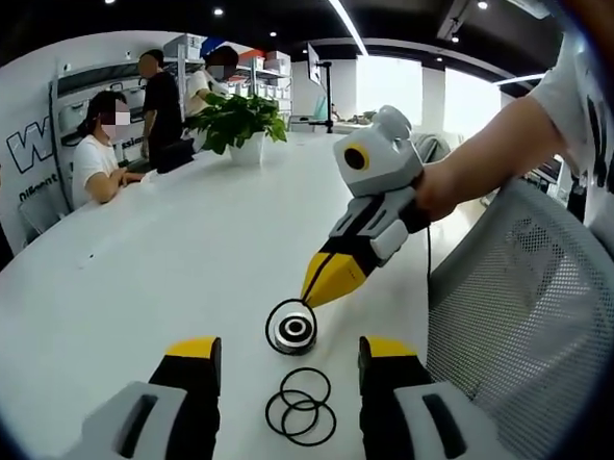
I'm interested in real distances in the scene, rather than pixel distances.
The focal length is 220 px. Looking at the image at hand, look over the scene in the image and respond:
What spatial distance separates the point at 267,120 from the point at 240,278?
0.637 m

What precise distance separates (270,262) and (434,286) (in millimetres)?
242

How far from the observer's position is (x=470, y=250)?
0.231m

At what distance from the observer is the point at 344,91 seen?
4.148m

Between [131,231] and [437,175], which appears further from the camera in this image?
[131,231]

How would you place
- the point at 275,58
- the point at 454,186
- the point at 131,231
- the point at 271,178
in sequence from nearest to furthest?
the point at 454,186
the point at 131,231
the point at 271,178
the point at 275,58

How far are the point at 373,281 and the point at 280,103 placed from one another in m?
4.279

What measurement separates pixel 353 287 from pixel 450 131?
5127mm

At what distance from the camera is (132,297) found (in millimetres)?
236

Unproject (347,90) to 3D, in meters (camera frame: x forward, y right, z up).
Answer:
(4.129, 0.902, 3.107)

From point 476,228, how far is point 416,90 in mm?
5098

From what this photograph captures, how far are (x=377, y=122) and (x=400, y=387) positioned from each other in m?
0.206

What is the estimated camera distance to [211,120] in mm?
666

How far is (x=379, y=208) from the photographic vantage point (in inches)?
7.66

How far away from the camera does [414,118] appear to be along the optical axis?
393.6 cm

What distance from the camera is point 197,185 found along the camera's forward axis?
63.6 cm

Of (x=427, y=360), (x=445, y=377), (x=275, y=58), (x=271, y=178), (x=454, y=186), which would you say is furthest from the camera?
(x=275, y=58)

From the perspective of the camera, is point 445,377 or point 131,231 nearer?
point 445,377

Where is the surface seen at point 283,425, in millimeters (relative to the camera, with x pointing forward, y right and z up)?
(125, -18, -157)

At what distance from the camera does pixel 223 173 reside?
2.436 feet

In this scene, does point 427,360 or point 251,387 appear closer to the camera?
point 251,387

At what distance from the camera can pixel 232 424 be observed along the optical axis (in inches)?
4.79

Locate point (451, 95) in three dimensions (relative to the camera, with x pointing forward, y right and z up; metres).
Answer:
(3.321, 3.102, 2.929)
